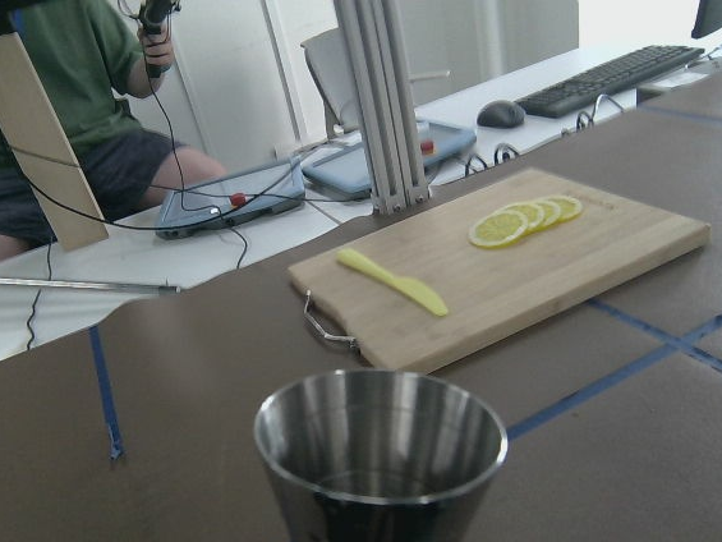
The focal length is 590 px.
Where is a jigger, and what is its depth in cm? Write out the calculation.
Location: (372, 531)
Endpoints: (274, 491), (483, 491)
Size in the image = 483 - 274 = 209 px
Actual size ≈ 5.5 cm
Distance = focal length × actual size / size in the image = 590 × 5.5 / 209 = 15.5 cm
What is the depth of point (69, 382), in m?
0.577
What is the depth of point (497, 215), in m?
0.612
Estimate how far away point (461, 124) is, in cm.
129.9
